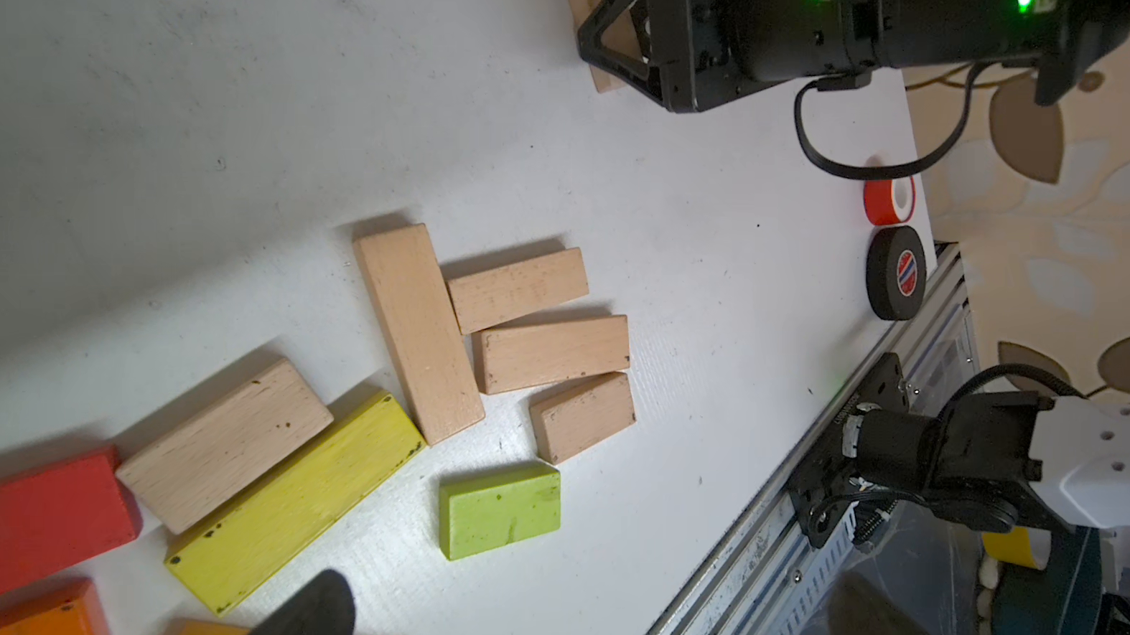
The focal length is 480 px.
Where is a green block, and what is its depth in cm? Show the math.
Position in the image: (500, 510)
Edge pixels: (440, 523), (560, 495)
Size in pixels = sqrt((560 - 440)^2 + (523 - 495)^2) = 123 px
True size ≈ 6.0 cm
Distance = focal length * true size / size in pixels = 480 * 6.0 / 123 = 23.4 cm
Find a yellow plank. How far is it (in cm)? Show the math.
Position in the image: (232, 552)
Edge pixels: (272, 470), (319, 535)
Size in pixels = sqrt((319 - 272)^2 + (535 - 470)^2) = 80 px
True size ≈ 3.0 cm
Distance = focal length * true size / size in pixels = 480 * 3.0 / 80 = 18.0 cm
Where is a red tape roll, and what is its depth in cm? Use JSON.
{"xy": [888, 196], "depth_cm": 43.9}
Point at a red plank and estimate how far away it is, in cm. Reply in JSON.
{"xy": [59, 507], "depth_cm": 14.8}
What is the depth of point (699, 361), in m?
0.330
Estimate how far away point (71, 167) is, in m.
0.157
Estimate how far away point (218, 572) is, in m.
0.172
